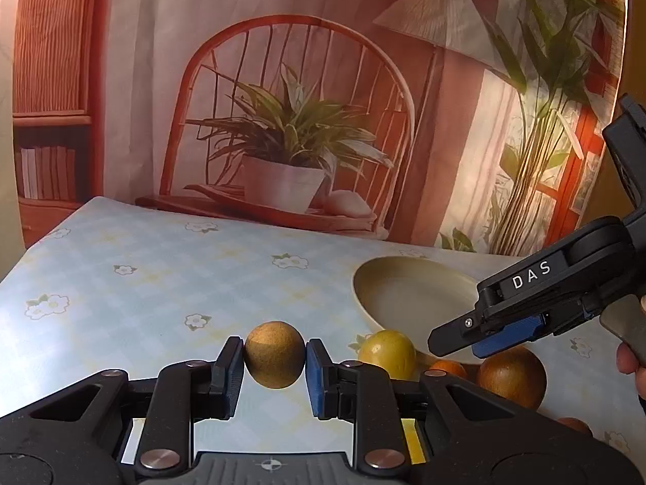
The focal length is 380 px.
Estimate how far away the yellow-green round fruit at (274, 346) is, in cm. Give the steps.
True size ≈ 2.7 cm
Endpoints: (274, 321), (274, 388)
Apparent size = 388 - 321 = 67 px
Depth = focal length · true size / apparent size = 380 · 2.7 / 67 = 15.3 cm
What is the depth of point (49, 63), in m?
0.52
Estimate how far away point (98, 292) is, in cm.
35.1
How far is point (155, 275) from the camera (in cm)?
39.5
